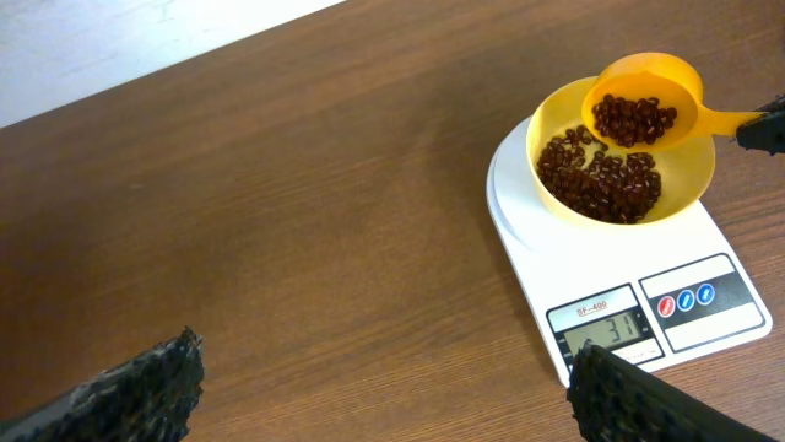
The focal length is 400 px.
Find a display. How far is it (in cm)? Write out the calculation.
Position in the image: (615, 330)
Opposite edges: (569, 346), (634, 324)
Size in the image = √((634 − 569)² + (346 − 324)²) = 69 px
Physical size ≈ 5.0 cm
Depth = focal length × physical size / size in the image = 400 × 5.0 / 69 = 29.0 cm
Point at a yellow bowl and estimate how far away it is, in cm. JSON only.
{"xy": [685, 163], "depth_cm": 28.1}
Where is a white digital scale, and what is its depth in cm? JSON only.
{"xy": [647, 292], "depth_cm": 29.5}
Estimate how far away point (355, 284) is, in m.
0.359
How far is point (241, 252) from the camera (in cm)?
39.1
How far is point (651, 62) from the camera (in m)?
0.232
